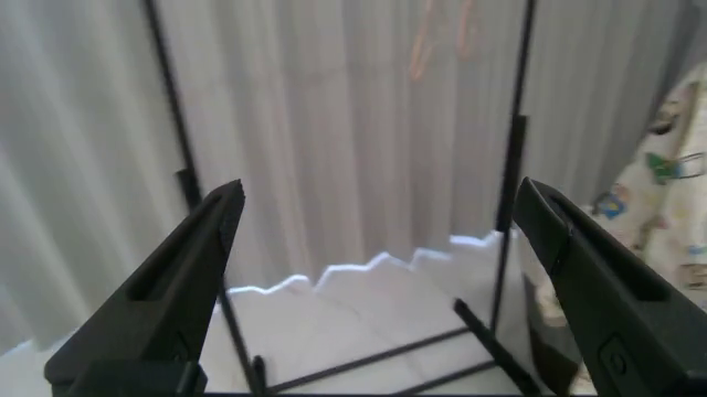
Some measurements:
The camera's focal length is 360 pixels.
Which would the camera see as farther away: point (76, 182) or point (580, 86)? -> Point (580, 86).
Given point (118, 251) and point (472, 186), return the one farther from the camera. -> Point (472, 186).
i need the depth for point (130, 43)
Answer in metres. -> Around 1.00 m.
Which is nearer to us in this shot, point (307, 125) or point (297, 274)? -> Point (307, 125).
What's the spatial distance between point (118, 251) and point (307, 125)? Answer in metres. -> Around 0.81 m.
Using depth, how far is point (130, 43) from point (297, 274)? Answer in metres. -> Around 1.00 m.
